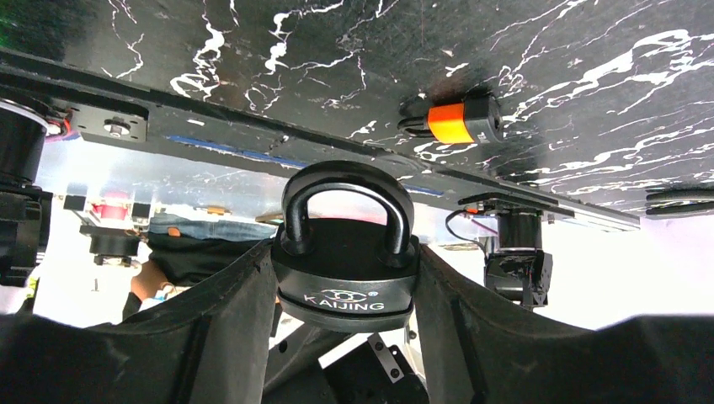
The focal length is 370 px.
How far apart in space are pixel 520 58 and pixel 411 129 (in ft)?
0.307

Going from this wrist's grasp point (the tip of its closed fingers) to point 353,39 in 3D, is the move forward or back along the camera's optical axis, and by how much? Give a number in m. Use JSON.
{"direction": "forward", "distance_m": 0.040}

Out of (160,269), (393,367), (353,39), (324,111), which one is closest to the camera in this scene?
(353,39)

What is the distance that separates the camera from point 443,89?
23.3cm

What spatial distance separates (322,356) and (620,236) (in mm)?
689

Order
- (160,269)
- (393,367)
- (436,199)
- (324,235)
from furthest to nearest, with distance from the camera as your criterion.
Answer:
(160,269)
(436,199)
(393,367)
(324,235)

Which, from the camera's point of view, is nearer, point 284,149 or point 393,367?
point 393,367

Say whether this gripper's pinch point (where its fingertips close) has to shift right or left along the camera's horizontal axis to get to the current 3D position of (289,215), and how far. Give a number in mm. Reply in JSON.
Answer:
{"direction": "left", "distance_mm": 18}

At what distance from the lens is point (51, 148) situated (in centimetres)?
39.9

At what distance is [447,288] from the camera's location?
0.309 ft

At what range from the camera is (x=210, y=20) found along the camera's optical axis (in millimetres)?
180

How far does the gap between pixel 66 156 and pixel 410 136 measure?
1.329ft

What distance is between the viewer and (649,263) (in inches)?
24.98

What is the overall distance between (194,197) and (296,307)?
0.543 meters

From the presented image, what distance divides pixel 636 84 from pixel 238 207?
61.7 centimetres

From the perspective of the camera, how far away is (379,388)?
0.755 ft

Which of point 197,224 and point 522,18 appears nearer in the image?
point 522,18

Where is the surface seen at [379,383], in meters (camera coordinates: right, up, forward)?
(0.019, -0.114, 0.232)

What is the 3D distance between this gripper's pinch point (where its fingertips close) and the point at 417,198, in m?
0.402

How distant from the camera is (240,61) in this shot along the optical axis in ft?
0.702

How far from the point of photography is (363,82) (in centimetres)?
23.1

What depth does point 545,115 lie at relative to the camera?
0.261 metres

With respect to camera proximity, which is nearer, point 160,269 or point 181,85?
point 181,85

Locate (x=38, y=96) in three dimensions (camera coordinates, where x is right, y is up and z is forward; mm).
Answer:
(-232, 81, 267)

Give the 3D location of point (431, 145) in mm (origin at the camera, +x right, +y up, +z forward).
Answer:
(74, 55, 331)

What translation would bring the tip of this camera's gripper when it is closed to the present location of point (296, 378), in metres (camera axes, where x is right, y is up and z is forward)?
(-0.032, -0.093, 0.083)

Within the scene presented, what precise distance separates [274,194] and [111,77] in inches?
12.86
